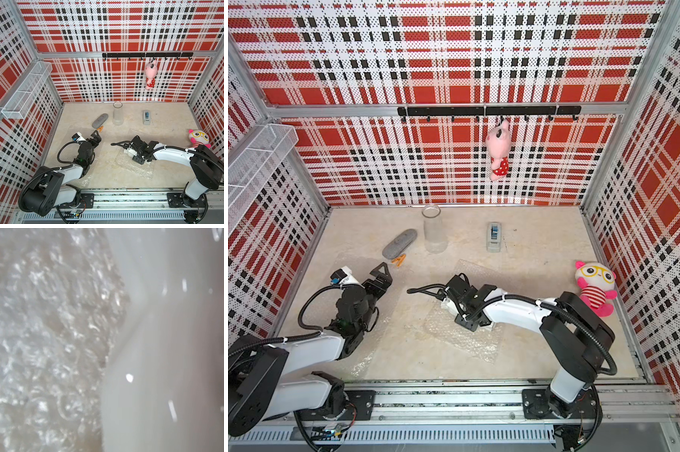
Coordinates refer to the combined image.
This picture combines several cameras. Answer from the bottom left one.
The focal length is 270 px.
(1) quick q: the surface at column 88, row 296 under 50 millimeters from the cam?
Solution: No.
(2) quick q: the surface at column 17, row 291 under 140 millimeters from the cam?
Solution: Yes.
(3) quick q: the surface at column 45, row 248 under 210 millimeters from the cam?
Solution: Yes.
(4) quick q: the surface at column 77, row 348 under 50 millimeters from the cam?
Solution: No.
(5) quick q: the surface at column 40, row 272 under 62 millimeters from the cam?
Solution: No.
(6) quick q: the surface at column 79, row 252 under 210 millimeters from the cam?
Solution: Yes.
